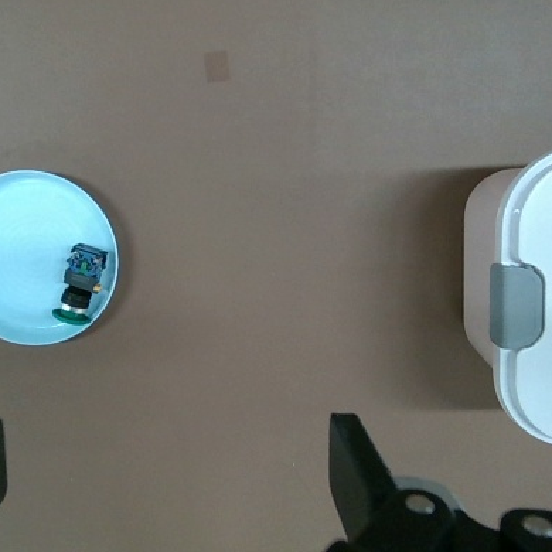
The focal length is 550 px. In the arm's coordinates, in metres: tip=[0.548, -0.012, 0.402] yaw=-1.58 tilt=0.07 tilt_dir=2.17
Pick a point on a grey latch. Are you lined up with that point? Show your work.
Grey latch: pixel (517, 286)
Going straight down, the gripper lands at: (219, 227)
Gap right in the picture ~ 0.229 m
Gap up in the picture ~ -0.025 m
Picture right, in the arm's axes = (cos(yaw), sin(yaw)) = (cos(-1.58), sin(-1.58)) = (-0.009, -1.000)
Picture up, in the arm's axes = (-sin(yaw), cos(yaw)) = (1.000, -0.009)
Move = gap right * picture right + gap up * picture up = 0.229 * (-0.009, -1.000) + (-0.025) * (1.000, -0.009) = (-0.027, -0.229) m
Goal = tip + move = (0.548, -0.012) + (-0.027, -0.229) = (0.521, -0.241) m
Distance to move = sqrt((-0.027)**2 + (-0.229)**2) = 0.231 m
Lined up (within 0.02 m)? 0.231 >= 0.02, so no
